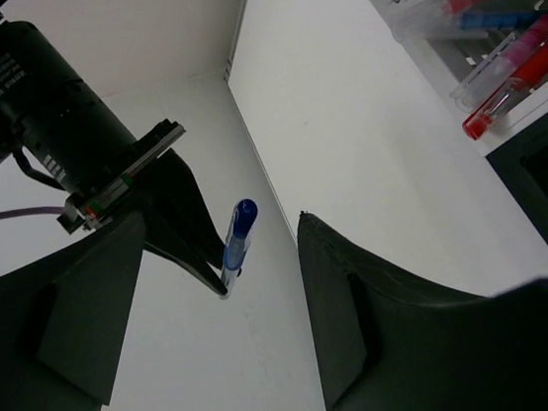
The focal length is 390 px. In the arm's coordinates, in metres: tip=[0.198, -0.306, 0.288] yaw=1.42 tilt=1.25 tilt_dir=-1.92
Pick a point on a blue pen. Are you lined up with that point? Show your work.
Blue pen: at (245, 212)
Spot straight below the gripper: (241, 216)
Offset right in the picture ≈ 0.004 m
Offset up in the picture ≈ 0.006 m
Picture right, in the arm's axes = (cos(yaw), sin(yaw)) = (cos(1.42), sin(1.42)) = (0.150, 0.989)
Picture up, in the arm's axes = (-sin(yaw), cos(yaw)) = (-0.989, 0.150)
Move = offset right × picture right + offset up × picture up = 0.004 × (0.150, 0.989) + 0.006 × (-0.989, 0.150) = (-0.005, 0.005) m
Target = tip + move = (0.198, -0.306) + (-0.005, 0.005) = (0.193, -0.301) m
Distance to move = √((-0.005)² + 0.005²) = 0.007 m
Lined up (within 0.02 m)? 0.007 < 0.02, so yes
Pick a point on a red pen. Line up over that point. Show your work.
Red pen: at (515, 89)
Spot straight below the gripper: (241, 216)
Offset right in the picture ≈ -0.015 m (measured parallel to the ground, though from here the point appears right of the landing spot)
Offset up in the picture ≈ 0.023 m
Picture right, in the arm's axes = (cos(yaw), sin(yaw)) = (cos(1.42), sin(1.42)) = (0.150, 0.989)
Picture up, in the arm's axes = (-sin(yaw), cos(yaw)) = (-0.989, 0.150)
Move = offset right × picture right + offset up × picture up = -0.015 × (0.150, 0.989) + 0.023 × (-0.989, 0.150) = (-0.025, -0.011) m
Target = tip + move = (0.198, -0.306) + (-0.025, -0.011) = (0.173, -0.317) m
Distance to move = √((-0.025)² + (-0.011)²) = 0.027 m
Lined up already (within 0.02 m)? 0.027 ≥ 0.02, so no
